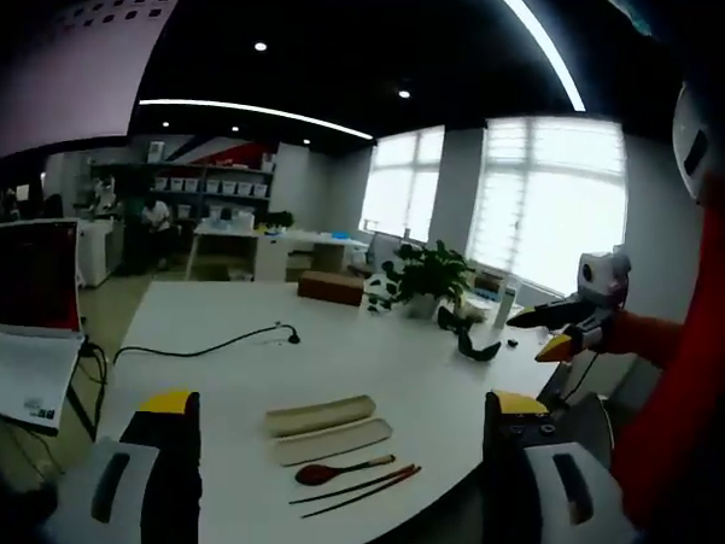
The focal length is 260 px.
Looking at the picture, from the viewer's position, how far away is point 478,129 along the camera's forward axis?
263.7 cm

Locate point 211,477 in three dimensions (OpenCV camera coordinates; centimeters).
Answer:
(-23.2, 31.9, 24.7)

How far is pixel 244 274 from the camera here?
3.229m

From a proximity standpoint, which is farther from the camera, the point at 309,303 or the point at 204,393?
the point at 309,303

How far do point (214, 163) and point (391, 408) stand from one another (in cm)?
597.2

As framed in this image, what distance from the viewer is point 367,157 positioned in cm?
484.5

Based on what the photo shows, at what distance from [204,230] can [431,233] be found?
296.2cm

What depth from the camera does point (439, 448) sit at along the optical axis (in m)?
0.414

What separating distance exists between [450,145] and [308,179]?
3776 millimetres

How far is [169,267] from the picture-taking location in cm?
336.7

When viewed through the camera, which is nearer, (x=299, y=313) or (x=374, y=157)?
(x=299, y=313)

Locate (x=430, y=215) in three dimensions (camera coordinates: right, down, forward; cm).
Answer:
(94.6, -79.4, 344.2)

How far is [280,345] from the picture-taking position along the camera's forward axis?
2.320ft

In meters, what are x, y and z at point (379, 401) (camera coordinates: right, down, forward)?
(0.042, 0.303, 0.549)

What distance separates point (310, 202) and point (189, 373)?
586.9cm

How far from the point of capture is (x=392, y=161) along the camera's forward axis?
4198mm

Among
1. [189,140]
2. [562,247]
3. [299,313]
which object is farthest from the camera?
[189,140]

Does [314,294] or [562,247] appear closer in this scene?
[314,294]

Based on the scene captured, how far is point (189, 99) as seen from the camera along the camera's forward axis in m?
2.568

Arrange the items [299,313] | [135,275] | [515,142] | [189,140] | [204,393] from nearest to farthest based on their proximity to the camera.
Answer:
[204,393]
[299,313]
[515,142]
[135,275]
[189,140]

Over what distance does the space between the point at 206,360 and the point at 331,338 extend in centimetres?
40.8

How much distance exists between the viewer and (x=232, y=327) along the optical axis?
2.405 ft

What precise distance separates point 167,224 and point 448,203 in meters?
4.493
